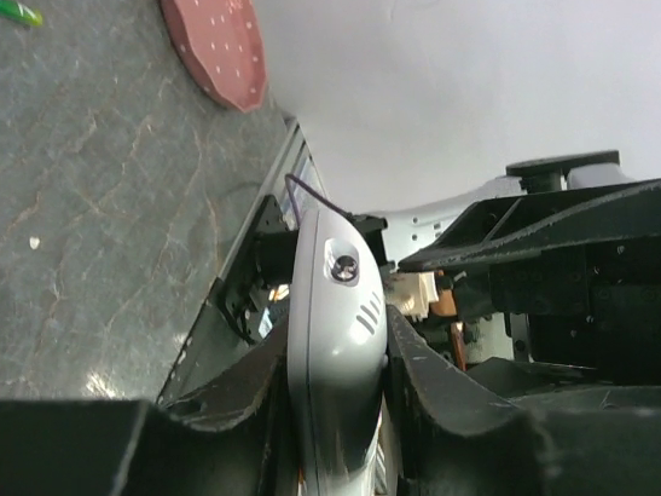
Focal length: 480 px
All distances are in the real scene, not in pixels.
The direct distance between pixel (308, 328) and pixel (645, 40) works out to 75.2 centimeters.
The distance from the camera to pixel (645, 40) comes out to 62.4 centimeters.
The direct distance between pixel (463, 16) and pixel (233, 238) works out to 43.6 centimeters.
Of pixel (143, 93) and pixel (463, 16), nearest the camera position is pixel (143, 93).
In the comparison between pixel (548, 259) and pixel (308, 328), the closer to the camera is pixel (308, 328).
